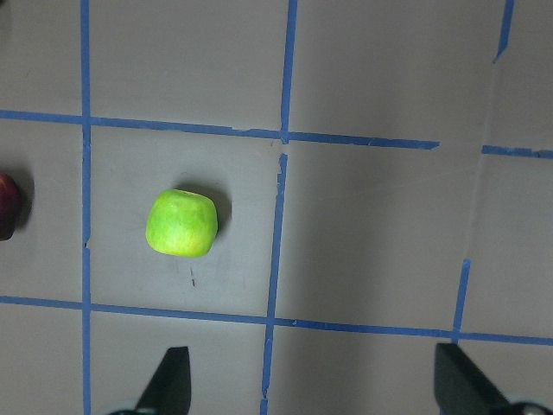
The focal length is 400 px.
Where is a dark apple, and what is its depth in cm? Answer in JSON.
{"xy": [10, 196], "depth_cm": 47.2}
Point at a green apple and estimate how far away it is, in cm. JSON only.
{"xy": [181, 228], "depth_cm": 43.1}
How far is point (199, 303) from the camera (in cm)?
52.2
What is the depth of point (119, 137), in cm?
48.8
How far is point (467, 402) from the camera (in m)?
0.12
